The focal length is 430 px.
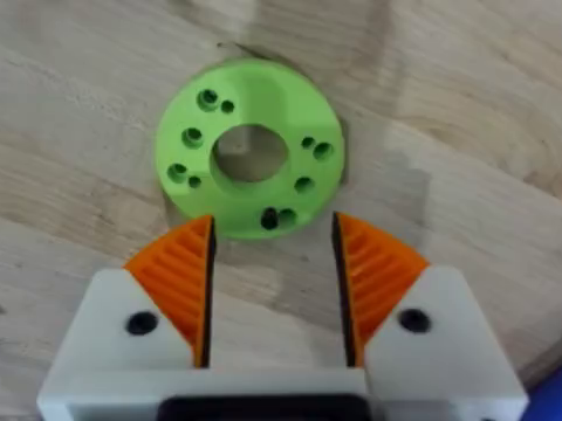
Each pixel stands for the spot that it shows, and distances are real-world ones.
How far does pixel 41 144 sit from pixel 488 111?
0.741 ft

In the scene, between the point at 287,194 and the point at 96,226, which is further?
the point at 96,226

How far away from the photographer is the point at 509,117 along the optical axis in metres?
0.221

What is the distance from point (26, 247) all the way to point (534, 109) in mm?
283

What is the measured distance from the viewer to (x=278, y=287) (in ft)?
0.865

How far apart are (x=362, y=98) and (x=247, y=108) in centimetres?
6.0

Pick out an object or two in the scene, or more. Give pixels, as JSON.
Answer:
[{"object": "lime-green ring", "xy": [246, 149]}]

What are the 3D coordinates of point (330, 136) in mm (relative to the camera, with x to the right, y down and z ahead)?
(23, -34, 197)

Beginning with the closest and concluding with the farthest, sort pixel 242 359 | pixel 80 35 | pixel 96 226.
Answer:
pixel 80 35, pixel 96 226, pixel 242 359

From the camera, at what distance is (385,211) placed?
0.243 meters

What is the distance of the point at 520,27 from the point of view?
0.201 meters

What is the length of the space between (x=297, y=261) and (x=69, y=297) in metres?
0.141

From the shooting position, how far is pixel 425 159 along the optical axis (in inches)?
9.03

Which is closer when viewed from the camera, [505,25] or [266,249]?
[505,25]

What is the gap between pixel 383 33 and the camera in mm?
197

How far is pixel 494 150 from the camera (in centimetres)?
23.0

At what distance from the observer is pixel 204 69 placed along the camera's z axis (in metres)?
0.199

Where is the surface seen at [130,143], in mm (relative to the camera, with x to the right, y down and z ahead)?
(-76, -34, 214)
